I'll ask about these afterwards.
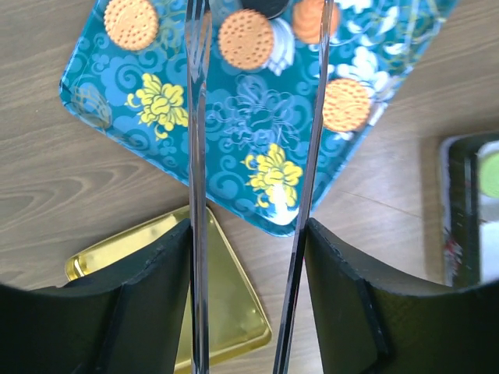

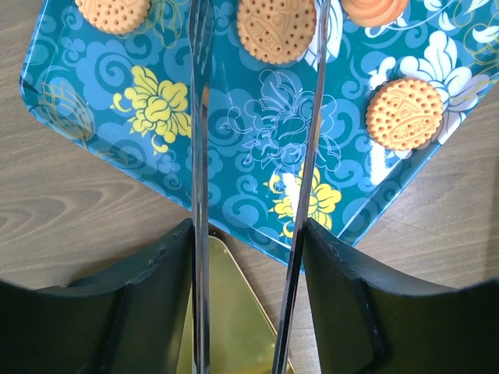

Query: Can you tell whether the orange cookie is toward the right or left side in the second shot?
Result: right
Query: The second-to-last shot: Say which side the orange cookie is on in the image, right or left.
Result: left
